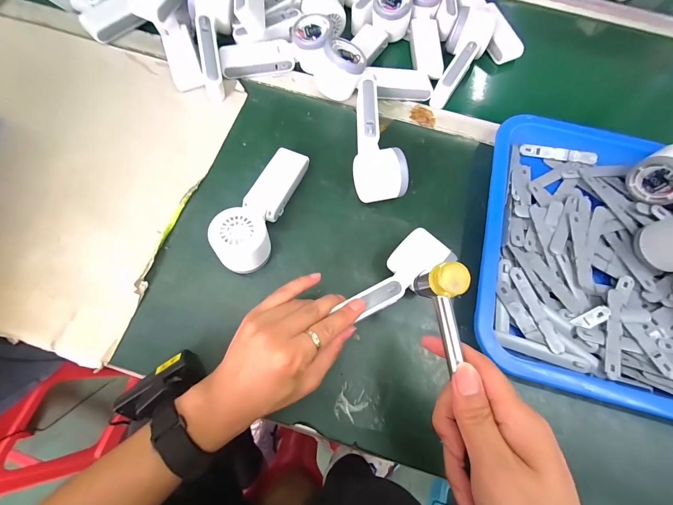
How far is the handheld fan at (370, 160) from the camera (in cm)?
37.6
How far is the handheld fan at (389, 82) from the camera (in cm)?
40.0
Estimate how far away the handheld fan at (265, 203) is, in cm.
34.0
